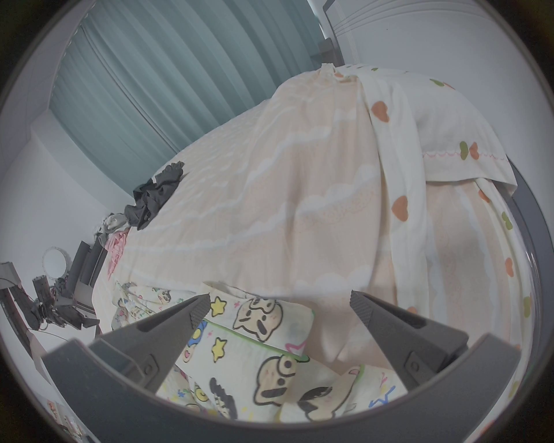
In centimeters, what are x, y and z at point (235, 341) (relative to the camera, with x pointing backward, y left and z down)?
(-11.7, 4.0, 11.4)

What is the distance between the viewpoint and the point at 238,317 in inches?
5.18

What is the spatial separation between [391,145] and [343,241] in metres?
0.098

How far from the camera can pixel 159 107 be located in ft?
3.132

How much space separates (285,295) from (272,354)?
5.4 cm

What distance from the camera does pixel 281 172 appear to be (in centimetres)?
16.1

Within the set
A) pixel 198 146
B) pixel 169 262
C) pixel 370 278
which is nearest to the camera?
pixel 370 278

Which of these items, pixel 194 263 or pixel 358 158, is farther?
pixel 194 263

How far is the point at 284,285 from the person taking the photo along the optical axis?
0.426ft

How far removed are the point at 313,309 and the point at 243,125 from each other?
0.744 meters

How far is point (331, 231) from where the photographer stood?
0.377ft

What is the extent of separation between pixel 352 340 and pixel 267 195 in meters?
0.162

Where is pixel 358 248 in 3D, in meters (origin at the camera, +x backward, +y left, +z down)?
(-0.106, -0.063, 0.021)

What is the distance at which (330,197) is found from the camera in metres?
0.125

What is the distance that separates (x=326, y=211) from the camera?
123mm

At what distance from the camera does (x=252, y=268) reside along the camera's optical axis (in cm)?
15.7

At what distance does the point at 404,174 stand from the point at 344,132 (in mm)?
71

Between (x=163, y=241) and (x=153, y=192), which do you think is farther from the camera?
(x=153, y=192)

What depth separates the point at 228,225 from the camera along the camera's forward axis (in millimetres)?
215

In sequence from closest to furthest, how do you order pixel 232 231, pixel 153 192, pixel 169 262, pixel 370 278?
pixel 370 278, pixel 232 231, pixel 169 262, pixel 153 192

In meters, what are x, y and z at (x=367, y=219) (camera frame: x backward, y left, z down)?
(-0.107, -0.071, -0.002)

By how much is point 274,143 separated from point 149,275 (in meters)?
0.398

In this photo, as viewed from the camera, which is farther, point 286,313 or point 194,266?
point 194,266
